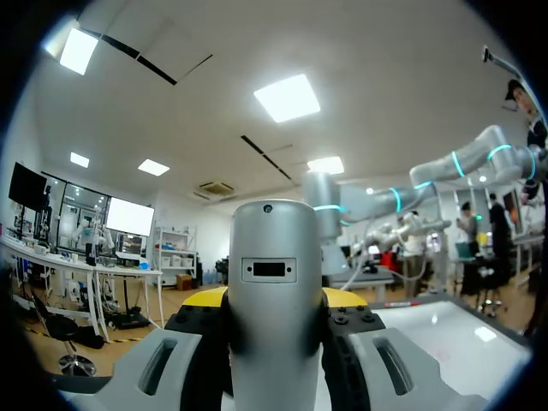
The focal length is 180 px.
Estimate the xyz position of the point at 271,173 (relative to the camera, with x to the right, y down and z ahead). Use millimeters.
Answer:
(-132, -792, 3675)

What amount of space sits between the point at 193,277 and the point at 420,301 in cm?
474.6

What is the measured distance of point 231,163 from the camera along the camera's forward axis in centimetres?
323.4

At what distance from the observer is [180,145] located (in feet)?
8.228

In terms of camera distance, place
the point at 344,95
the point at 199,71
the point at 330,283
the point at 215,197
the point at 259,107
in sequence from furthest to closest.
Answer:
the point at 215,197
the point at 259,107
the point at 344,95
the point at 199,71
the point at 330,283

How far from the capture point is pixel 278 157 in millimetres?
3095

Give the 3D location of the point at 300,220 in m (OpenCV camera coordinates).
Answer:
(0.010, 0.004, 0.087)

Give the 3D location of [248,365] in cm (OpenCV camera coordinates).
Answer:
(-1.5, 7.6, 6.5)

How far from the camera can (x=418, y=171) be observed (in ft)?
1.805

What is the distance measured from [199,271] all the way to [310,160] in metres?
4.046

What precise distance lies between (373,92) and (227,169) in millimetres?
2865

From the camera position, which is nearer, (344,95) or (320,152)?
(344,95)

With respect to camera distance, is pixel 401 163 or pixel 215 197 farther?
pixel 215 197

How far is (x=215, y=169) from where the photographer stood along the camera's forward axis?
3371mm

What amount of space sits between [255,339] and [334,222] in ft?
1.356

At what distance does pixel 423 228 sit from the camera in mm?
1316

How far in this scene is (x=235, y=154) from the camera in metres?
2.952

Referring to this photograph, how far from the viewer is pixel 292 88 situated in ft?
5.101

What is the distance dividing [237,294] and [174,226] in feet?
16.703

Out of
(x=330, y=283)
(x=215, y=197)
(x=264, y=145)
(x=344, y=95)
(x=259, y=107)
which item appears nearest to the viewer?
(x=330, y=283)

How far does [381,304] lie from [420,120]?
2.630 meters

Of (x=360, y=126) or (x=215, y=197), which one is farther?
(x=215, y=197)

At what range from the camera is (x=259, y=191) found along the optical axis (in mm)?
4624
